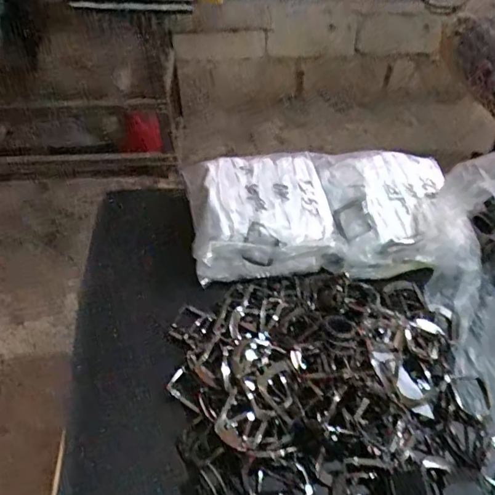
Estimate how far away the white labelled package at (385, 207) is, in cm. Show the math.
Opposite edges: (319, 177), (444, 177)
Physical size ≈ 16.4 cm
Apparent size = 444 − 319 = 125 px
Focal length ≈ 470 px
Distance from the camera = focal length × physical size / apparent size = 470 × 16.4 / 125 = 61.7 cm
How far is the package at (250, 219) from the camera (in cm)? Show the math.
Opposite edges: (192, 244), (334, 226)
Physical size ≈ 18.5 cm
Apparent size = √((334 − 192)² + (244 − 226)²) = 143 px
Distance from the camera = focal length × physical size / apparent size = 470 × 18.5 / 143 = 60.8 cm
